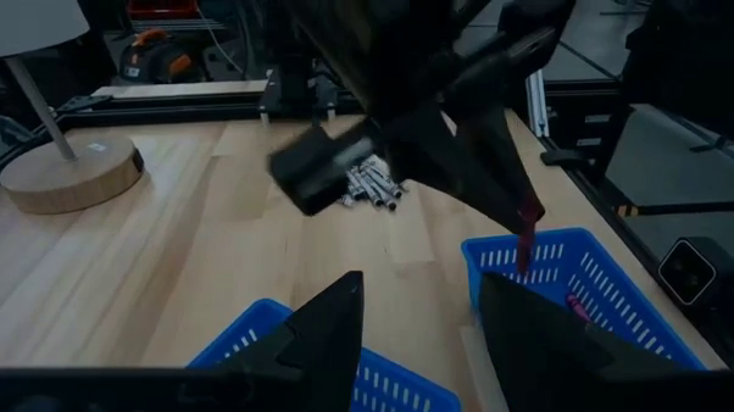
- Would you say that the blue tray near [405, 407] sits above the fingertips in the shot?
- No.
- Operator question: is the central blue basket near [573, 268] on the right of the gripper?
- Yes.
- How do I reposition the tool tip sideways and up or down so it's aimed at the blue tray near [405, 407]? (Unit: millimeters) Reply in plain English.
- 3 mm left and 133 mm down should do it.
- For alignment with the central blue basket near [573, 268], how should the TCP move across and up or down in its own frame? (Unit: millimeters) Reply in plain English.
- The alignment correction needed for the central blue basket near [573, 268] in gripper coordinates is 147 mm right and 100 mm down.
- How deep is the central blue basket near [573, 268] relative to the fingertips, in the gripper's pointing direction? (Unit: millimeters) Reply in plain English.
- Around 214 mm to go.
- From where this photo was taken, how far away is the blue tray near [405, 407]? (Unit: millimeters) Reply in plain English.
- Close to 241 mm.
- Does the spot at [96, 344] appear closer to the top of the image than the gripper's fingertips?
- No.
